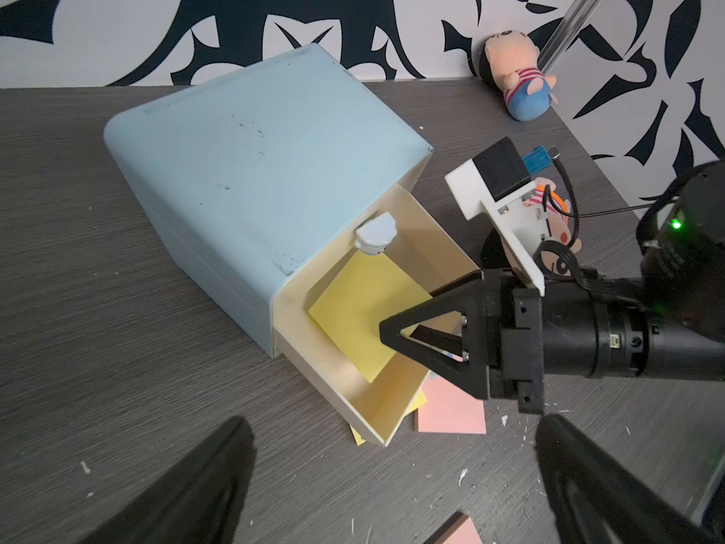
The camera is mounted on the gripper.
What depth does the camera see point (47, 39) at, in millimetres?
341 mm
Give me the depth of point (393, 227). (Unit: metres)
0.210 m
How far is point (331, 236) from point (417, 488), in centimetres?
24.3 cm
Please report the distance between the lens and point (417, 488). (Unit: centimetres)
28.6 cm
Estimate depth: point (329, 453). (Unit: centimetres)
28.1 cm
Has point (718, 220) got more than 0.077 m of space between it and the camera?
yep
